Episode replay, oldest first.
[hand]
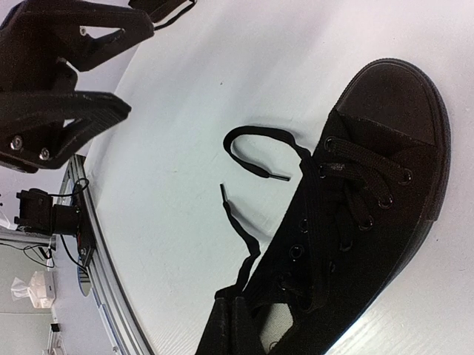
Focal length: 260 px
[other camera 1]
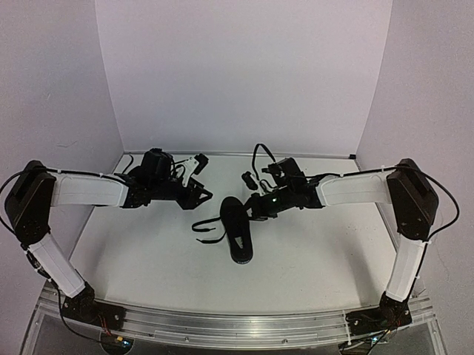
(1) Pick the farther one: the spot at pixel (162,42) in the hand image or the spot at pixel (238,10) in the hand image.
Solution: The spot at pixel (162,42) in the hand image
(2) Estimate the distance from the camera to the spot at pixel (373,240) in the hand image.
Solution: 12.2 cm
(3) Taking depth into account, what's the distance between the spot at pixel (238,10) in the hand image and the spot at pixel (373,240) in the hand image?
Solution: 31.6 cm
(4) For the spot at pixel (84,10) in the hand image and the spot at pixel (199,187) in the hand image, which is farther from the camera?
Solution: The spot at pixel (199,187) in the hand image
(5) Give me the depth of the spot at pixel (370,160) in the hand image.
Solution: 12.2 cm
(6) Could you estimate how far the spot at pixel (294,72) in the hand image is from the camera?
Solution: 21.8 cm
